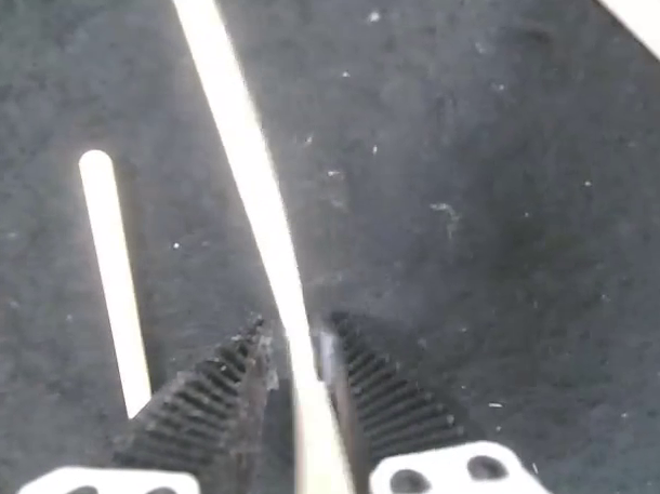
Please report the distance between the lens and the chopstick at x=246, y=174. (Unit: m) 0.107 meters
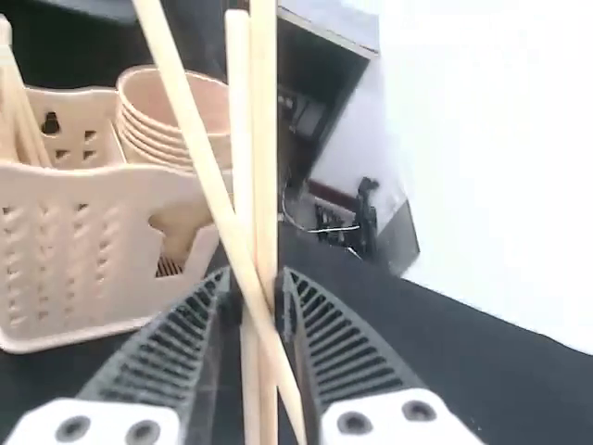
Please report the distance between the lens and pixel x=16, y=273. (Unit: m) 0.230 meters
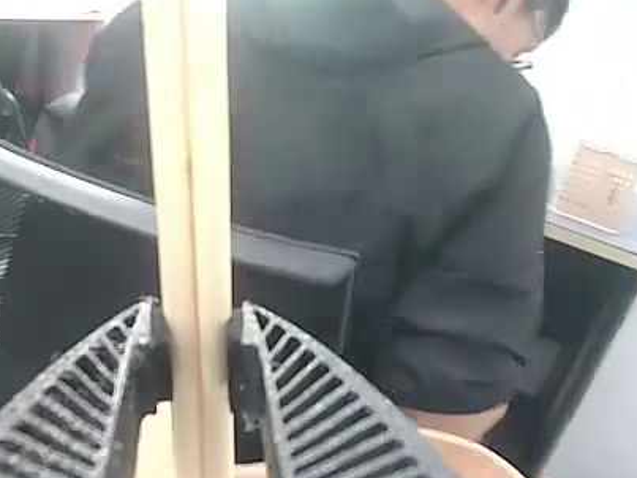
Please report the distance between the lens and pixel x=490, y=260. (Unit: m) 0.579 meters
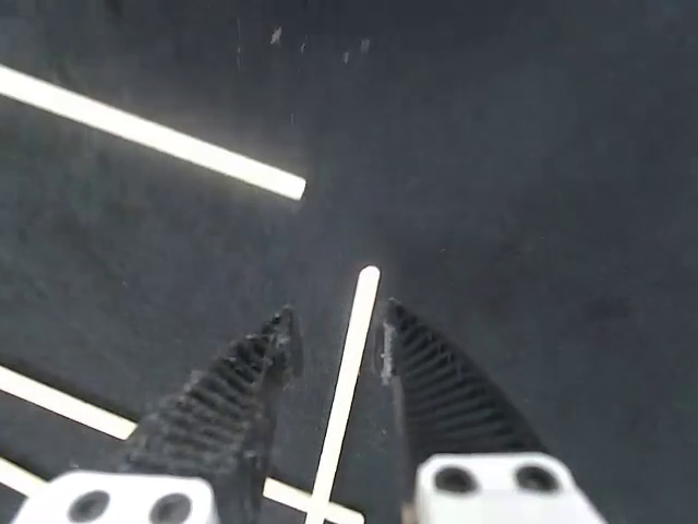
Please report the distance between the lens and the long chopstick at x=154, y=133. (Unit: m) 0.152 meters
